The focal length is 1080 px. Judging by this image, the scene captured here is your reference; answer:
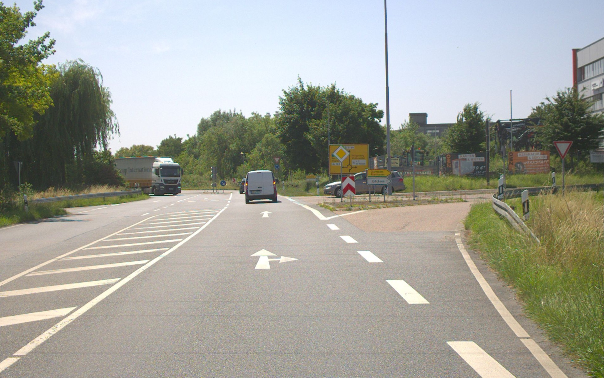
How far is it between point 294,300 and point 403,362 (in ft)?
14.6

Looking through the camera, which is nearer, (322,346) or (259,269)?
(322,346)

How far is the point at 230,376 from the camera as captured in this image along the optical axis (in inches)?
327

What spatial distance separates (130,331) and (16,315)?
1928 millimetres

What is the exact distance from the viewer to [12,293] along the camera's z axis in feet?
46.3

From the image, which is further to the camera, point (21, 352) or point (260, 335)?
point (260, 335)

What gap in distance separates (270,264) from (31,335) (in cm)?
817

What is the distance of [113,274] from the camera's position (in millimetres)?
16893

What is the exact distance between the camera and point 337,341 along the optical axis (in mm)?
10032

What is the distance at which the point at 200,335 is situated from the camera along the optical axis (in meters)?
10.5

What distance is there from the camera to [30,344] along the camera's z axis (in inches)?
390

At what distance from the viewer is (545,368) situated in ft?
28.1

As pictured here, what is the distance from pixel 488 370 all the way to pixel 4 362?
3964 millimetres

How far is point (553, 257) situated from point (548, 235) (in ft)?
11.6

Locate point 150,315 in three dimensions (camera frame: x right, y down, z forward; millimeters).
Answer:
(-1636, 1419, 11802)

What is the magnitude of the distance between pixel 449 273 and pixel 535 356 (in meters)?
7.37

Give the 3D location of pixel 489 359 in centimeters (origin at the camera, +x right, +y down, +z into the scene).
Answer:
(158, 144, 898)

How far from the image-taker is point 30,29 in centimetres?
4668

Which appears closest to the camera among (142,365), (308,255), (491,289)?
(142,365)

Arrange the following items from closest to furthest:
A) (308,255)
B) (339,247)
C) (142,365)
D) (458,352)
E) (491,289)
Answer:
(142,365) < (458,352) < (491,289) < (308,255) < (339,247)

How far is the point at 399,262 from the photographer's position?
18.4 m

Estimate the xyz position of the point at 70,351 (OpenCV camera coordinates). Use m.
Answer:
(-2.03, 1.45, 9.52)
